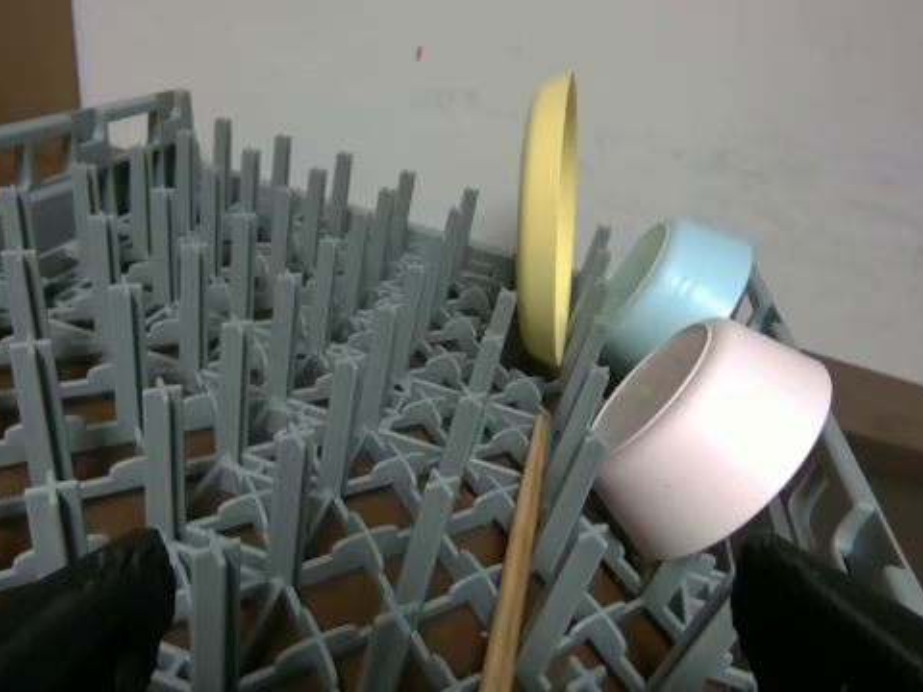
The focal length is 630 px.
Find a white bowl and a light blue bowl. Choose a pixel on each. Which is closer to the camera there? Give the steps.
White bowl: at (712, 420), depth ≈ 24.5 cm
Light blue bowl: at (677, 285), depth ≈ 36.3 cm
Depths: 24.5 < 36.3
Answer: white bowl
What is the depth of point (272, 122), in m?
0.609
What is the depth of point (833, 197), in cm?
53.4
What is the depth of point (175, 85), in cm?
61.0
